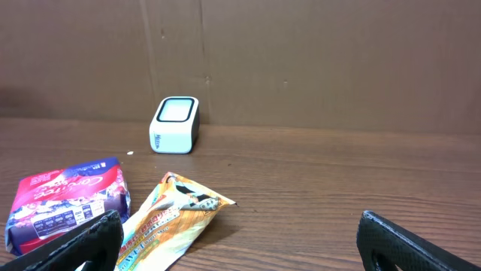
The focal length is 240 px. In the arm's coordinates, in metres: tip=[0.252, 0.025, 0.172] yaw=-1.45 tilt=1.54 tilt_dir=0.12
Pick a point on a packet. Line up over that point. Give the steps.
Packet: pixel (181, 206)
Where the gripper would land: below the image
Gap right in the image ~ -0.070 m
Gap up in the image ~ 0.148 m
Image right, in the arm's axes = (cos(yaw), sin(yaw)) = (cos(-1.45), sin(-1.45)) = (0.121, -0.993)
Image up, in the arm's axes = (-sin(yaw), cos(yaw)) = (0.993, 0.121)
Move = gap right * image right + gap up * image up = -0.070 * (0.121, -0.993) + 0.148 * (0.993, 0.121) = (0.138, 0.087) m
Goal = tip + move = (0.252, 0.025) + (0.138, 0.087) = (0.390, 0.112) m
Distance to move = sqrt(0.138**2 + 0.087**2) = 0.163 m
Lined up to begin with (within 0.02 m)? 0.163 >= 0.02, so no
